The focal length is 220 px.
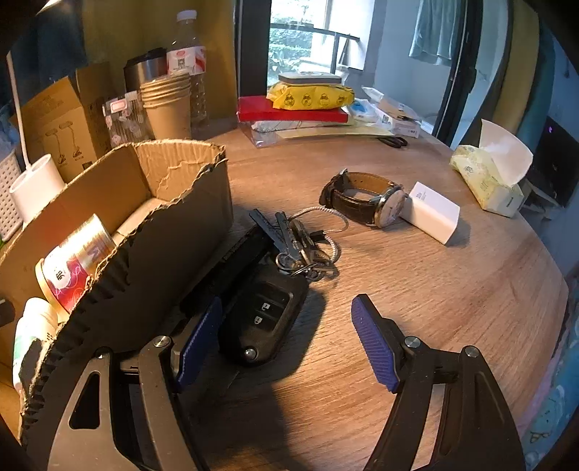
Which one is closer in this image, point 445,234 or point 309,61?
point 445,234

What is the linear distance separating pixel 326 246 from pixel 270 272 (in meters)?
0.058

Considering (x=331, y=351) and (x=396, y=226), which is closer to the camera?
(x=331, y=351)

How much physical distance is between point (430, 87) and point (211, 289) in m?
2.362

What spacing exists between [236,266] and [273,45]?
7.884 feet

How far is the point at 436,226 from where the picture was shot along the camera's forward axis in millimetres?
176

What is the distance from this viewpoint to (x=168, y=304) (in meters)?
0.123

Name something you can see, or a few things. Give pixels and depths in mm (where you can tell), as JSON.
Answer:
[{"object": "box", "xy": [152, 261], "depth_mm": 96}, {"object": "black car key fob", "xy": [264, 319], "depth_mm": 118}, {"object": "tissue pack", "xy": [489, 178]}, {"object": "brown-strapped watch", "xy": [366, 199]}, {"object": "white charger", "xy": [432, 212], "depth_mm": 174}]

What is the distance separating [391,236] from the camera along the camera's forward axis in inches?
7.31

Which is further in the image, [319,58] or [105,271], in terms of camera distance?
[319,58]

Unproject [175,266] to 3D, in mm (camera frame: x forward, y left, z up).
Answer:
(118, 65, -17)

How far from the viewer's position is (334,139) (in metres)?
0.322

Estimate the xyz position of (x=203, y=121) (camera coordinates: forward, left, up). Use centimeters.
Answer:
(33.0, 14.3, 19.9)

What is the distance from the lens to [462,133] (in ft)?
2.318

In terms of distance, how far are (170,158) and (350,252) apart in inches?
6.59

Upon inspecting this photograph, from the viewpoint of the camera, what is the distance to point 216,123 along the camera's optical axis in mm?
358

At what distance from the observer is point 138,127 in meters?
0.234

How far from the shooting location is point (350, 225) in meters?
0.193
